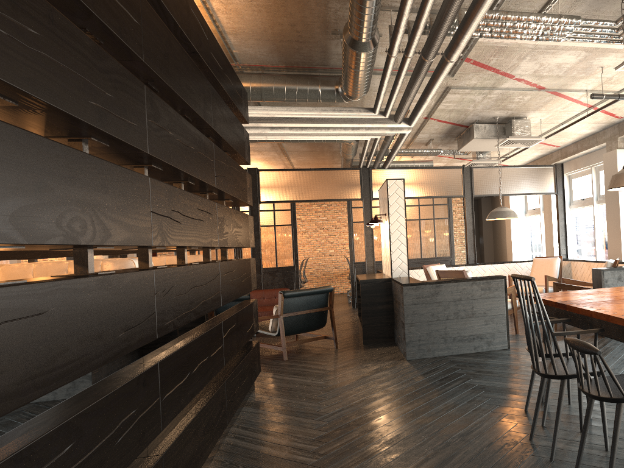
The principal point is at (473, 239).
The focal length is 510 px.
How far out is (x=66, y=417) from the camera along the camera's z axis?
1423 millimetres

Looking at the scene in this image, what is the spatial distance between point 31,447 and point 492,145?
25.7ft

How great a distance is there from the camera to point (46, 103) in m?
1.38

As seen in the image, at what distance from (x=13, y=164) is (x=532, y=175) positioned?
9.50 metres

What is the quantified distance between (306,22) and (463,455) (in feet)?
11.5

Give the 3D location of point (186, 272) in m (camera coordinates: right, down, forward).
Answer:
(-1.44, 0.17, 2.56)

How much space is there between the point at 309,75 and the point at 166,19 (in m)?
2.57

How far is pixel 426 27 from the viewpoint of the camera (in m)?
3.85

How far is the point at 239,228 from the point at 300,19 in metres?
1.75

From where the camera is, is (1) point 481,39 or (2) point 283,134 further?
(2) point 283,134

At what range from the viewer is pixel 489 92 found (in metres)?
6.36

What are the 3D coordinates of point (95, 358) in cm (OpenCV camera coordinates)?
(-117, 37, 157)

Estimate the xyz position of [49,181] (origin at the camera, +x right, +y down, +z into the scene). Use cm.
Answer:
(-114, -15, 137)

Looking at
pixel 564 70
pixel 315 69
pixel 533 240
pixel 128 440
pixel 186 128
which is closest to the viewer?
pixel 128 440

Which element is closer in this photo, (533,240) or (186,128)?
(186,128)

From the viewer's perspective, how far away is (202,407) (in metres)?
2.74

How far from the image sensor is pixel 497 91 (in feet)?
20.8

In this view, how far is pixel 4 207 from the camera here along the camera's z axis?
118cm

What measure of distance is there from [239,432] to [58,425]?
240cm

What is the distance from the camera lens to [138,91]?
80.1 inches

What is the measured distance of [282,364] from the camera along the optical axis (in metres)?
5.61

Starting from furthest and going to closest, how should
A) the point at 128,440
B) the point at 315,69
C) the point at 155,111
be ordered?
the point at 315,69 → the point at 155,111 → the point at 128,440

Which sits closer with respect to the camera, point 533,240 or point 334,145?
point 334,145
